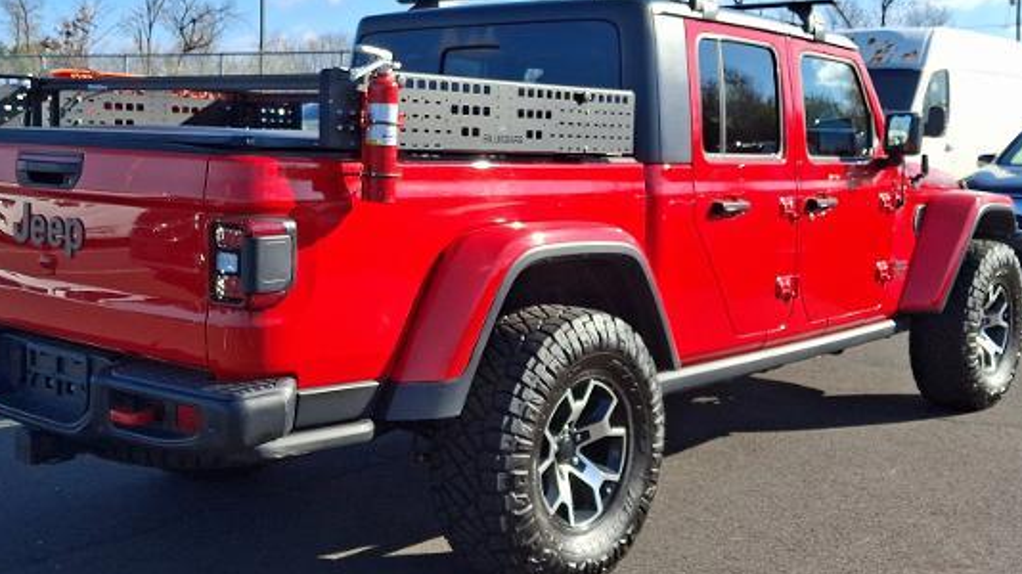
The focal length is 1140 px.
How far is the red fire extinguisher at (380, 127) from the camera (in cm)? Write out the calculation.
Endpoints: (380, 70), (380, 202)
Real size ≈ 36.3 cm
Size in the image = 202 - 70 = 132 px
Distance = focal length * real size / size in the image = 1140 * 36.3 / 132 = 313.5 cm
